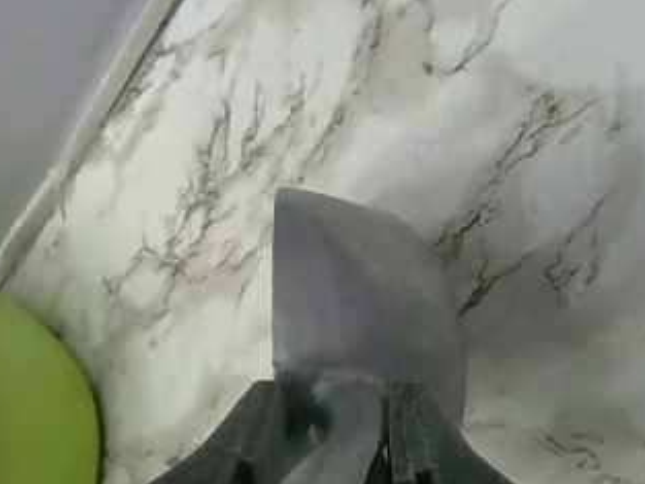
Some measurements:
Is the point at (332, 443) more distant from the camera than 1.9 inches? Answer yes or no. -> yes
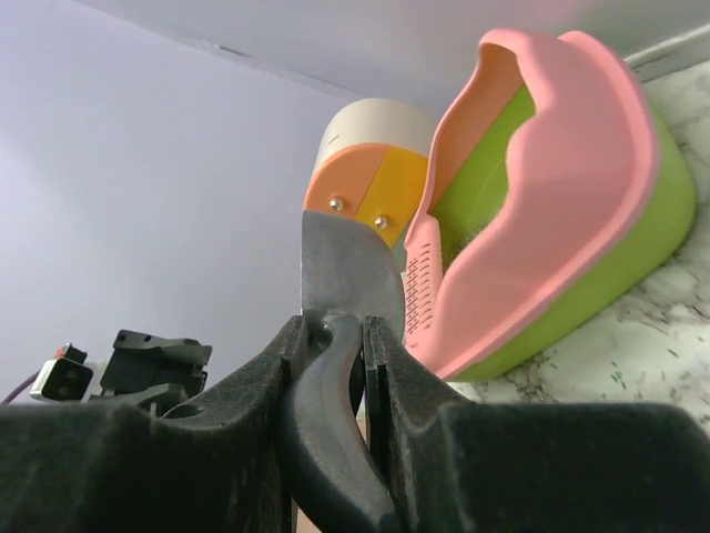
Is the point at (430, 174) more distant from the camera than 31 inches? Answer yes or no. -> no
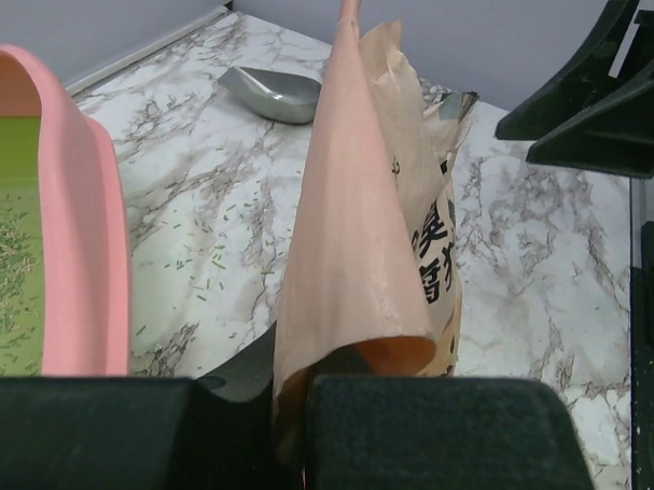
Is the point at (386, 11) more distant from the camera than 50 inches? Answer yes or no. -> no
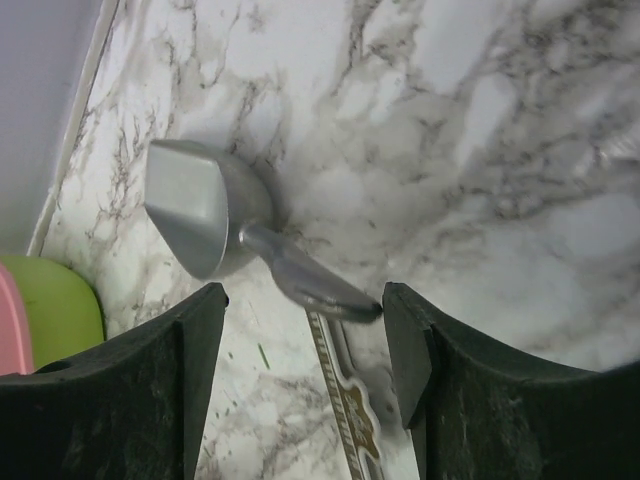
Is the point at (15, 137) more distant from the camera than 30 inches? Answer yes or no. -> no
